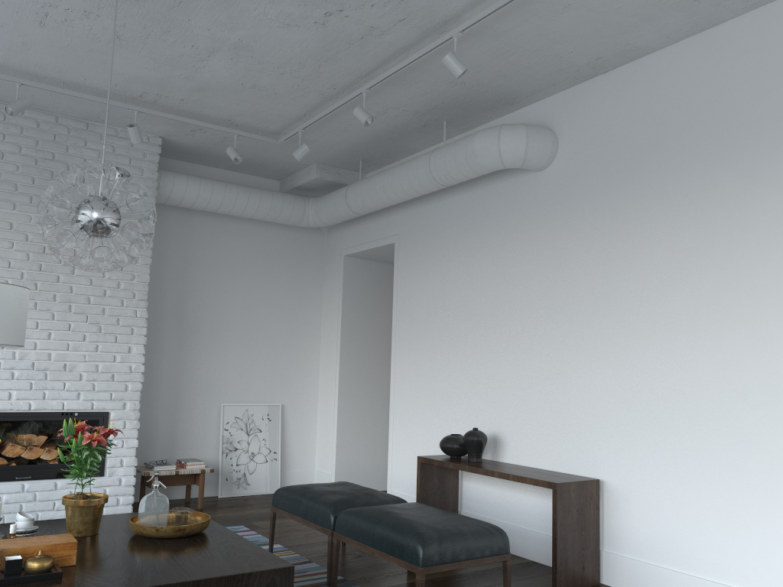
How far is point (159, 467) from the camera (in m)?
5.92
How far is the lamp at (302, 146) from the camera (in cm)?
545.4
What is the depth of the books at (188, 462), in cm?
610.5
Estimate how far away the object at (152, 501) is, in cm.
335.5
